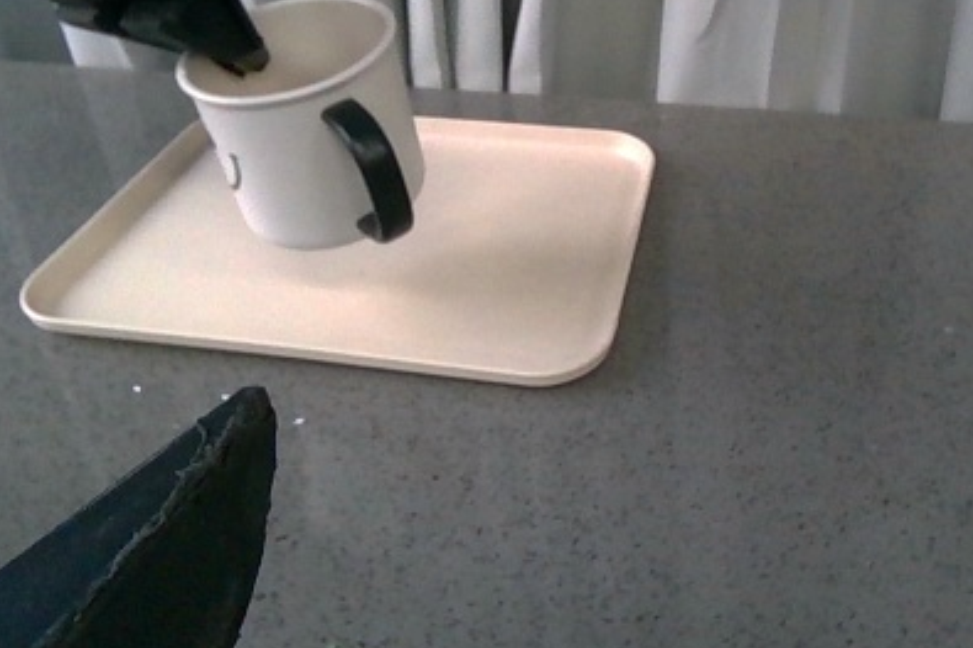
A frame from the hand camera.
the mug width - 9 centimetres
